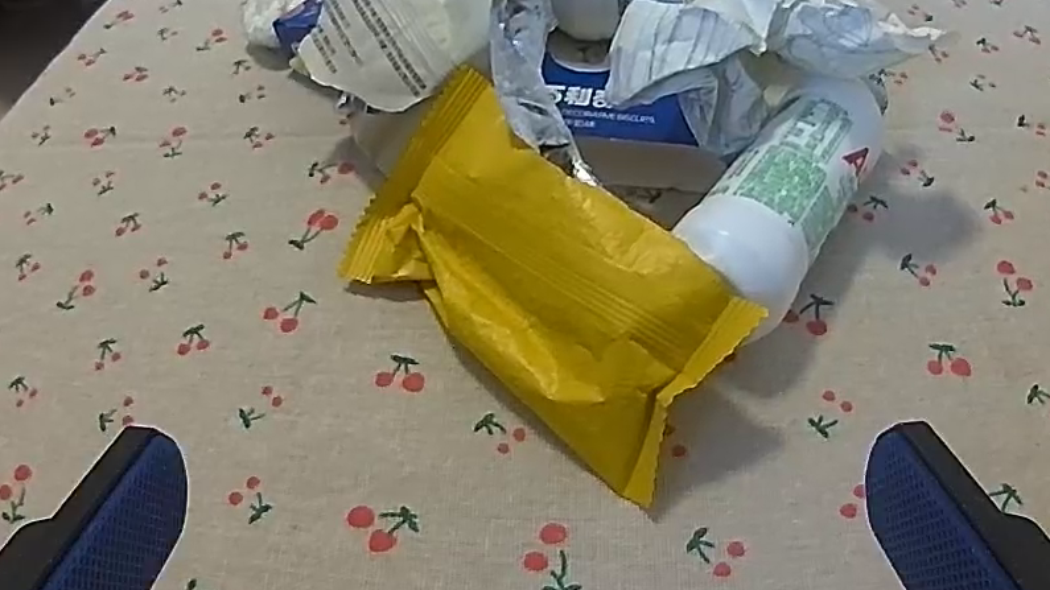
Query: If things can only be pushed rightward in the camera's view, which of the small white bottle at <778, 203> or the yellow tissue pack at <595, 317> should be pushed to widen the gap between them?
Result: The small white bottle
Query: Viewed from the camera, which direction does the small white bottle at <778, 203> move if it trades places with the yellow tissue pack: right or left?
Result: Left
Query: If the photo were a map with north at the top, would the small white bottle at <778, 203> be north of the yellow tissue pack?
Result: Yes
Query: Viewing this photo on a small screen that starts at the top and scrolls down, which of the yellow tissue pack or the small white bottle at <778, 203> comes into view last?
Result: The yellow tissue pack
